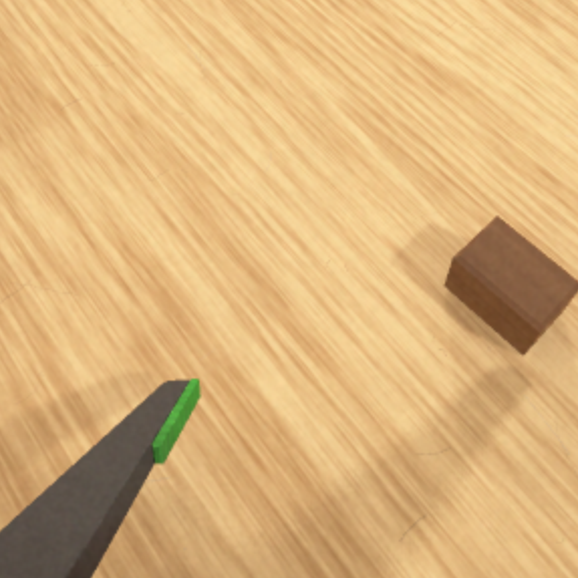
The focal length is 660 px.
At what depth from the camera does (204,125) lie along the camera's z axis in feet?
0.76

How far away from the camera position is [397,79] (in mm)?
236

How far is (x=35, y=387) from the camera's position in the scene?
0.20m

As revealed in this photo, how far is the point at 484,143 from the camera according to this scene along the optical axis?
0.728 feet

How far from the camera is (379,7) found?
25.3cm

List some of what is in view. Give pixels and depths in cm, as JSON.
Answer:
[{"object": "block", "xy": [510, 284], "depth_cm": 17.6}]

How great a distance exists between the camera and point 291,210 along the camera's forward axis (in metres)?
0.22

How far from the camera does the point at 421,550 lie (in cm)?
17.3

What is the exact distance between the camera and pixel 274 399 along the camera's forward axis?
192 mm
